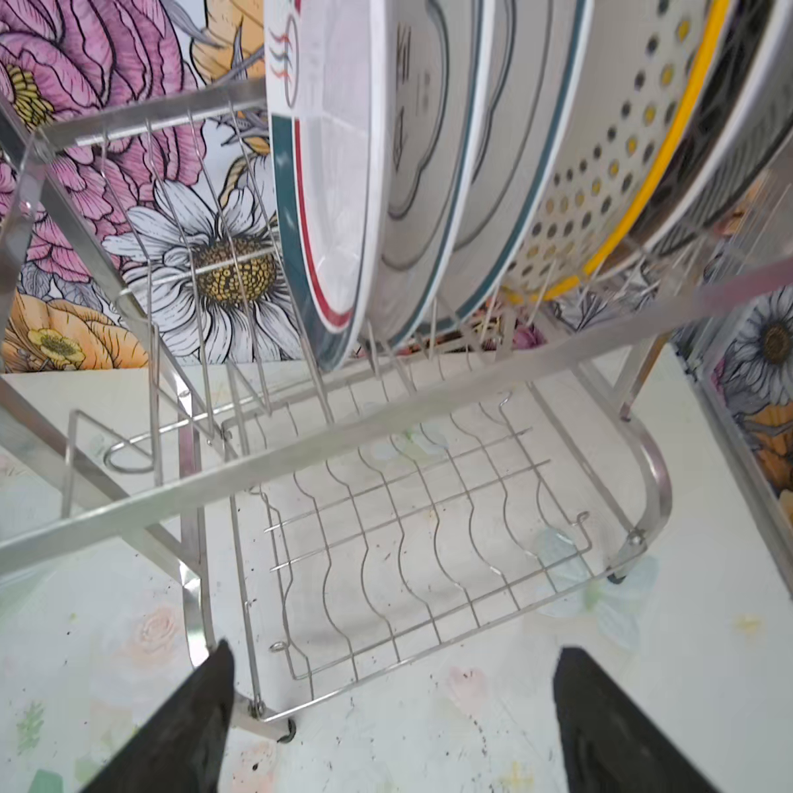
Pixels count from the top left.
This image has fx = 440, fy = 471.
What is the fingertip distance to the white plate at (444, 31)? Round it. Distance is 17 cm.
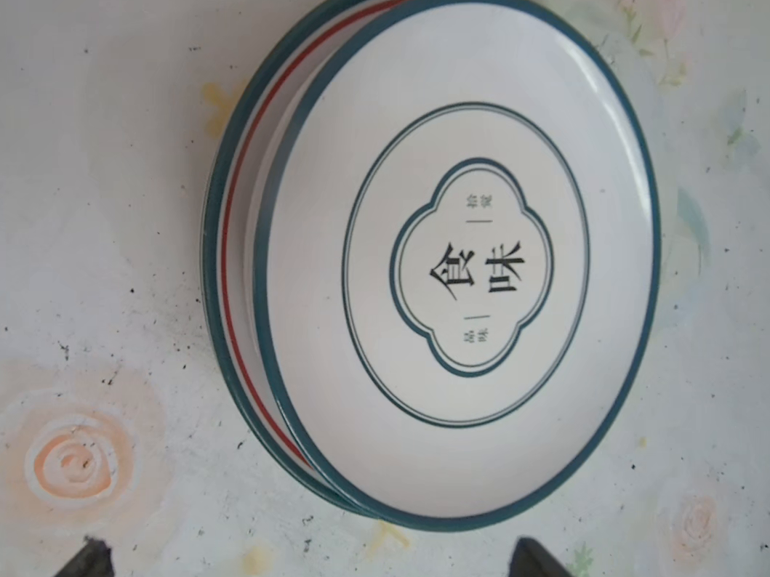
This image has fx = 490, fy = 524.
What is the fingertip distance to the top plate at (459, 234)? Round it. Distance is 13 cm.
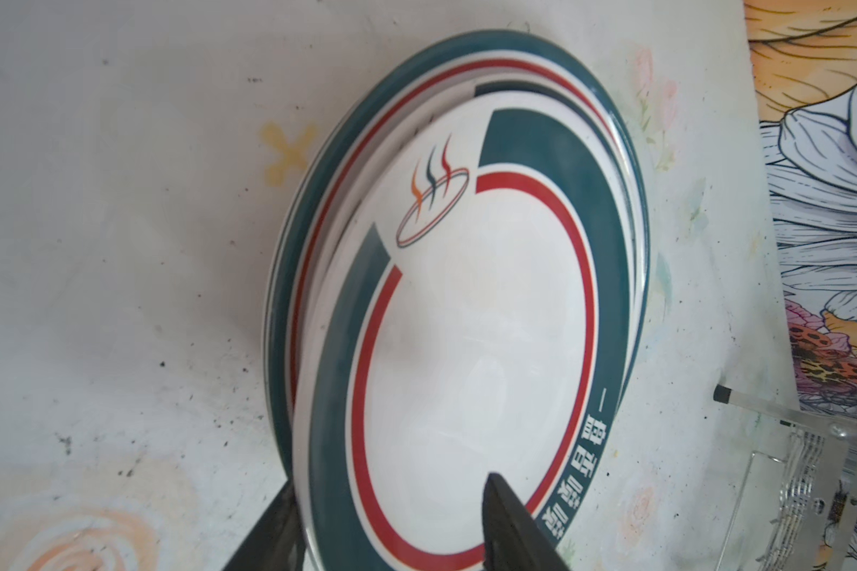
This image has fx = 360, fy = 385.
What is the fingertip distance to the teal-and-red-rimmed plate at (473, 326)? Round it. Distance is 7 cm.
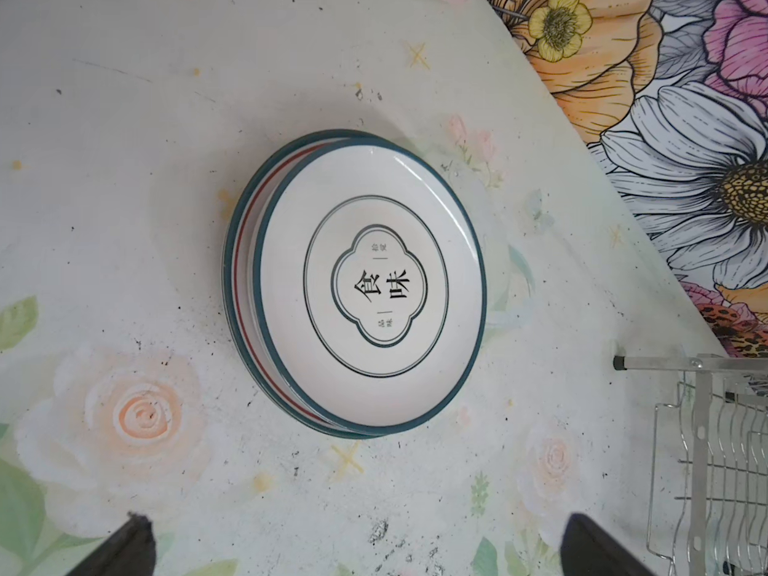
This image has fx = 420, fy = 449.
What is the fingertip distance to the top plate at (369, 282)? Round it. Distance is 20 cm.
